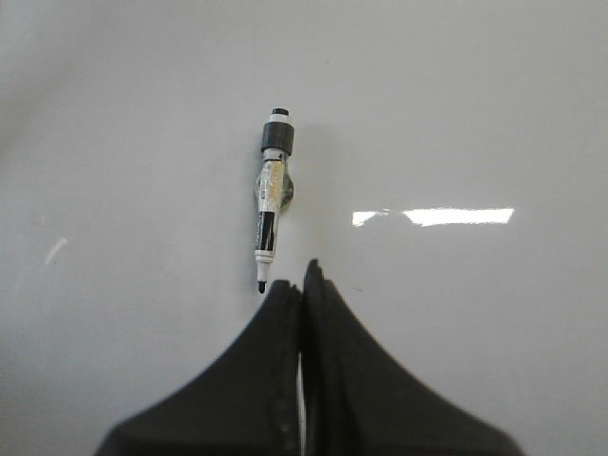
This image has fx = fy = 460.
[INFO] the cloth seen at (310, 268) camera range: Not found.
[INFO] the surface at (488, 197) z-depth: 35.6 centimeters.
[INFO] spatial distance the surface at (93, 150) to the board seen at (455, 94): 29.1 centimeters.
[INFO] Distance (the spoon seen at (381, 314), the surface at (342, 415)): No spoon visible.
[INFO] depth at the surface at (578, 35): 36.6 centimeters.
